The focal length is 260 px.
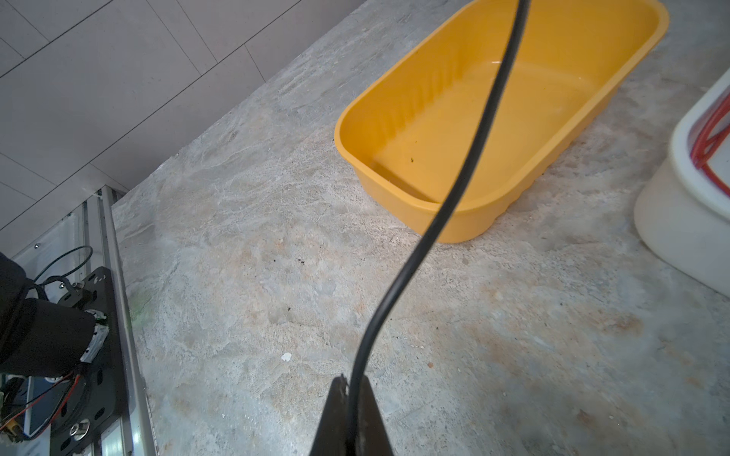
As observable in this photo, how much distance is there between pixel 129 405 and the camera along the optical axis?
0.789 ft

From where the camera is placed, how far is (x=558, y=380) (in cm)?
15.9

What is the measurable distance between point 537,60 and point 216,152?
43.4cm

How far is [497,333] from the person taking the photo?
0.180 m

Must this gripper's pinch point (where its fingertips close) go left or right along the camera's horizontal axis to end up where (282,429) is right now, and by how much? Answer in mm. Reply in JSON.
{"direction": "left", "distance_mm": 50}

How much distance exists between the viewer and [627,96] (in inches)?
9.20

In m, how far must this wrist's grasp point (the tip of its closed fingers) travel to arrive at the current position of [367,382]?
0.010

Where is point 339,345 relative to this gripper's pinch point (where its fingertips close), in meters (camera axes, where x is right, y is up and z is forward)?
(-0.009, -0.026, 0.114)

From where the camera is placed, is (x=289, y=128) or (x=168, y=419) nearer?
(x=168, y=419)

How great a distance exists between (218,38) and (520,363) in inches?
23.89

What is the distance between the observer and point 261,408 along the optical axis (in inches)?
8.06

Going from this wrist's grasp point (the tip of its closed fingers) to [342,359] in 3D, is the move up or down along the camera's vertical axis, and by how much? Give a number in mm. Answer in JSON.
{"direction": "down", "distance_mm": 34}

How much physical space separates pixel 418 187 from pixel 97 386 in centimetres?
36.2

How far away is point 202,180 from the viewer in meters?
0.381

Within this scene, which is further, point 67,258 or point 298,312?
point 67,258

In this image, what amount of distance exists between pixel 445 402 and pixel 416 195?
0.163 meters

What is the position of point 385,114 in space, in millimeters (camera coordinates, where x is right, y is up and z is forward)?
(35, 127, 266)

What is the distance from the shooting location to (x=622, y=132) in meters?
0.220

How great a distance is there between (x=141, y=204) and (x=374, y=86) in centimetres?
39.5

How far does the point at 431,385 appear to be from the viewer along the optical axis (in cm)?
17.7

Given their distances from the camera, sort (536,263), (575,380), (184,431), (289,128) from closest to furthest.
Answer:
(575,380) → (536,263) → (184,431) → (289,128)

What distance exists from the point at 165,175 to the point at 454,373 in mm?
487

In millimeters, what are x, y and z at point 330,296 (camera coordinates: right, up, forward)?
(-19, -44, 231)

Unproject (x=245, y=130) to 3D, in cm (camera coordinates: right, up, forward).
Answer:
(-17.1, 17.2, 41.0)

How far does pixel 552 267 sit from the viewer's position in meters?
0.188

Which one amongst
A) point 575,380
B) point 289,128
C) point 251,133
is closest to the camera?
point 575,380
